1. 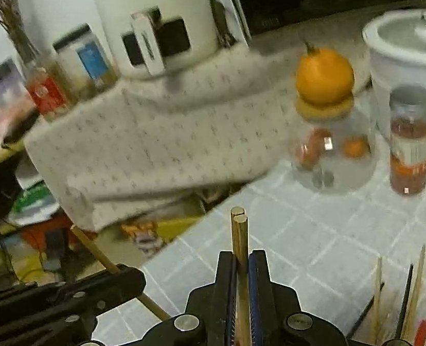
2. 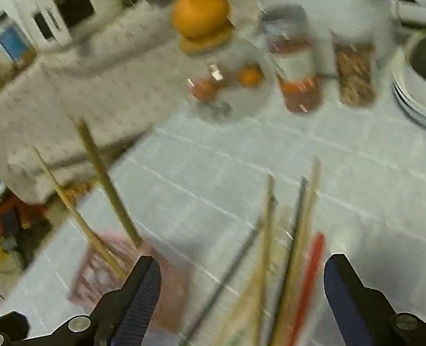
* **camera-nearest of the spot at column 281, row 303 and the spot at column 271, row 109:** the spot at column 281, row 303
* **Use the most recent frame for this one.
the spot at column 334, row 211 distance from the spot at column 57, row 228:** 845mm
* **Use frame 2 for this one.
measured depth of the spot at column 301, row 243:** 316mm
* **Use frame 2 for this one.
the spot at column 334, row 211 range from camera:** 325mm
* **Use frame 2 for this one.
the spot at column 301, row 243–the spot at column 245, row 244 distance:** 63mm
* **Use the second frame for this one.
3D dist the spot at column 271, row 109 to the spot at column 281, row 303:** 283mm
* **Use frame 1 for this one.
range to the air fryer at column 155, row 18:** 538mm
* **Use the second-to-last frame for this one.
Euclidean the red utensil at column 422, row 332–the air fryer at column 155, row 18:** 633mm
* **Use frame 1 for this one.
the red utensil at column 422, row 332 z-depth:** 247mm
